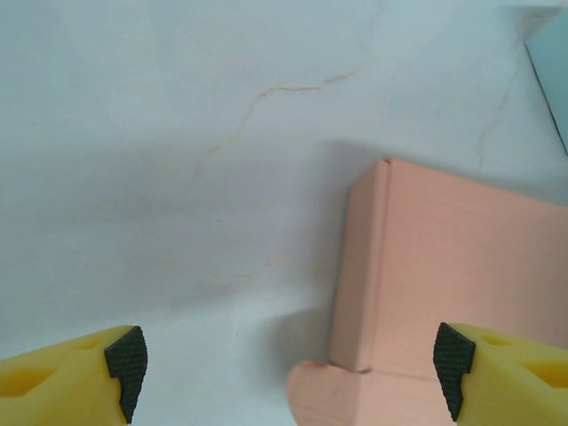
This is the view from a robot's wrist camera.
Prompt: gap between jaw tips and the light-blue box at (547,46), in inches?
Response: 12.1

